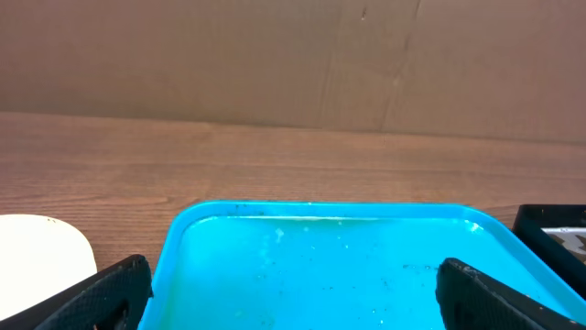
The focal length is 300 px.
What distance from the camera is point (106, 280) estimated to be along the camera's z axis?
0.07 meters

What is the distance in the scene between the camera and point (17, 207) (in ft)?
1.10

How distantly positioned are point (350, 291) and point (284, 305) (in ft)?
0.22

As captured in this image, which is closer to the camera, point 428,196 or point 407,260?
point 407,260

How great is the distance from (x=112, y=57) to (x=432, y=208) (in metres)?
0.57

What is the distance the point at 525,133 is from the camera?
70.1cm

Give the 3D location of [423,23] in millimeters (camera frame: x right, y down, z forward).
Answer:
(234, -258, 536)

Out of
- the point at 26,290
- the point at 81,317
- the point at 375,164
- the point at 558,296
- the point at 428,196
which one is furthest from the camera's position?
the point at 375,164

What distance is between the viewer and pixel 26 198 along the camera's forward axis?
34.8cm

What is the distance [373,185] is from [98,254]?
0.36 metres

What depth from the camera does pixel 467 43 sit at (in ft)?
1.86

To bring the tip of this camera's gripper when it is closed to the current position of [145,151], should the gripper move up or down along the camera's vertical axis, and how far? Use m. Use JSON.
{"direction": "up", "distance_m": 0.056}

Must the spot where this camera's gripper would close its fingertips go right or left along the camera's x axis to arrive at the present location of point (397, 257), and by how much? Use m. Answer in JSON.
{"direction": "right", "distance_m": 0.117}

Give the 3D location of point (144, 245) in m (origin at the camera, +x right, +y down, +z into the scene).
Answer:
(-0.157, 0.083, 0.309)

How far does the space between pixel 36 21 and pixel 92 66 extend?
0.09 metres

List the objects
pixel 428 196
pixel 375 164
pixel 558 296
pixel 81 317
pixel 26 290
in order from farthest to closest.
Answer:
pixel 375 164 > pixel 428 196 > pixel 558 296 > pixel 26 290 > pixel 81 317

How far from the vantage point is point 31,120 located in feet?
1.69

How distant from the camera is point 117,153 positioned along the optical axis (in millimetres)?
457

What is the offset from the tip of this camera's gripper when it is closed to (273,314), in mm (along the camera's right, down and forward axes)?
(-18, 95, 161)

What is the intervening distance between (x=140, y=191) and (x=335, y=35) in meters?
0.41

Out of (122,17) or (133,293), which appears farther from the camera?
(122,17)

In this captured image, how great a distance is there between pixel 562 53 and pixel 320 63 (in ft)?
1.65

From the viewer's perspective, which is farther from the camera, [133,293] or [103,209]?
[103,209]

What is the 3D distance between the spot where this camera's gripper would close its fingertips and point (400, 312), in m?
0.23

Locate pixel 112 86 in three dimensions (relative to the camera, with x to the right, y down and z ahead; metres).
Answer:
(-0.332, -0.143, 0.535)

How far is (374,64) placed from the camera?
56.6 cm

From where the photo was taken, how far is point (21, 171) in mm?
391
